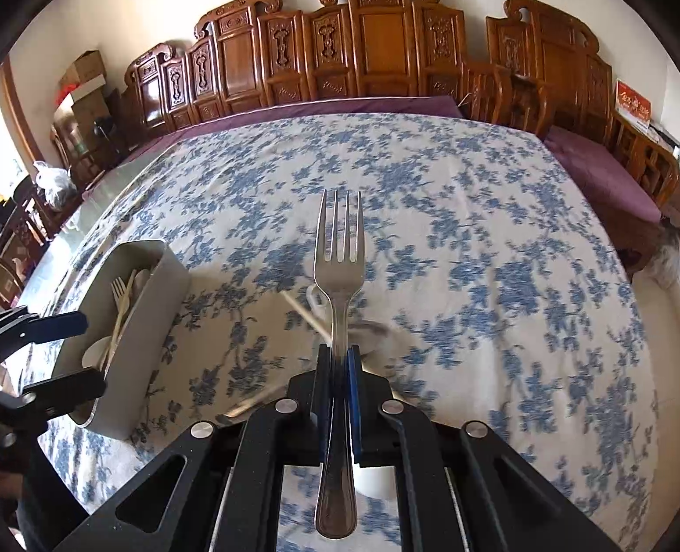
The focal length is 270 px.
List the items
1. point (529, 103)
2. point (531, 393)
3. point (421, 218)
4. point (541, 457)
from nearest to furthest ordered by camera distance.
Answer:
1. point (541, 457)
2. point (531, 393)
3. point (421, 218)
4. point (529, 103)

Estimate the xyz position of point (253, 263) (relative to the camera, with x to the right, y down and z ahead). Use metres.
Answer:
(-0.089, -0.013, 0.272)

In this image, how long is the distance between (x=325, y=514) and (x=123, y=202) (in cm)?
68.8

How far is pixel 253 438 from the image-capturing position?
0.200 ft

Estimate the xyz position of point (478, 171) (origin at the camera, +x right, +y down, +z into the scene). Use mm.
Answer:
(202, -156, 339)

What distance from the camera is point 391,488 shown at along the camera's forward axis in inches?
5.26

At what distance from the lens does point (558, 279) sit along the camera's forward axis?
0.212 metres

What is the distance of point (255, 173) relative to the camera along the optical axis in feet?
1.303

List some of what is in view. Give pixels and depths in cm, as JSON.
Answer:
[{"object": "tray", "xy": [138, 324], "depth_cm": 18.8}, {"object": "worktop", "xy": [471, 255], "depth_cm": 24.4}, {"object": "fork", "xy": [338, 271], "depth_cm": 14.3}]

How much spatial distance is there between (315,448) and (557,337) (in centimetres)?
22.9

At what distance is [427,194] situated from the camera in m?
0.310

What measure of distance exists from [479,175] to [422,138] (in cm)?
13.9

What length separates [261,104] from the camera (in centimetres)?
110.0

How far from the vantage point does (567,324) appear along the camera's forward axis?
0.181 meters

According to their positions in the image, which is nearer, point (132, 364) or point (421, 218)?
point (132, 364)

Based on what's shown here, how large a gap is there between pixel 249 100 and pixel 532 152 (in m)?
1.263

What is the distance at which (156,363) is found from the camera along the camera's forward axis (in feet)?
0.685

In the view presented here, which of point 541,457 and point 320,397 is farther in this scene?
point 541,457
